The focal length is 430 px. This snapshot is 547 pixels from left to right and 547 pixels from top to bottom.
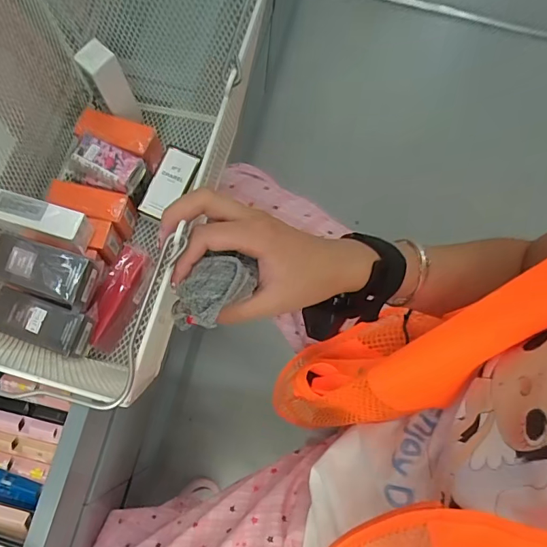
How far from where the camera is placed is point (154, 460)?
3.334 feet

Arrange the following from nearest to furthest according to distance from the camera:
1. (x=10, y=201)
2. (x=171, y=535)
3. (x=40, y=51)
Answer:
1. (x=10, y=201)
2. (x=40, y=51)
3. (x=171, y=535)

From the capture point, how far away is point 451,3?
1853 mm

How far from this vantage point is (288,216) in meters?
0.638

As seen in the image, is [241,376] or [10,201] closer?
[10,201]

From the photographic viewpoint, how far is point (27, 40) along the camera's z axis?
441 millimetres

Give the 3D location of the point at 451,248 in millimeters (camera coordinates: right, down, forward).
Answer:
(157, -18, 416)

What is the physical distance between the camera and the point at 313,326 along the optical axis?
14.83 inches

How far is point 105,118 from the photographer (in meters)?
0.473

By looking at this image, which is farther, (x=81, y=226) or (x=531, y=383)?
(x=81, y=226)

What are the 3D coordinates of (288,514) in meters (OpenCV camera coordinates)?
(0.019, 0.295, 0.494)

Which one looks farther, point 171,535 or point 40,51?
point 171,535

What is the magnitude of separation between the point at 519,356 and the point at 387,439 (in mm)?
200

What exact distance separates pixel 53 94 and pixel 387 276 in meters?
0.398

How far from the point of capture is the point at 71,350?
0.361 meters

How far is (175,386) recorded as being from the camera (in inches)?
42.04

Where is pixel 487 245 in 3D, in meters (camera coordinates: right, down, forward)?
(0.194, -0.020, 0.431)

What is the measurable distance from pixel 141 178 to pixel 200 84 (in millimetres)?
162

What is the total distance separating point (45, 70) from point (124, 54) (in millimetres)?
91

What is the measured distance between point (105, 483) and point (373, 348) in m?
0.494

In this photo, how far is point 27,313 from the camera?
14.29 inches

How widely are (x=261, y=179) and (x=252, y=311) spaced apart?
16.60 inches

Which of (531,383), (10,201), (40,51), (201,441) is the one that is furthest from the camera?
(201,441)
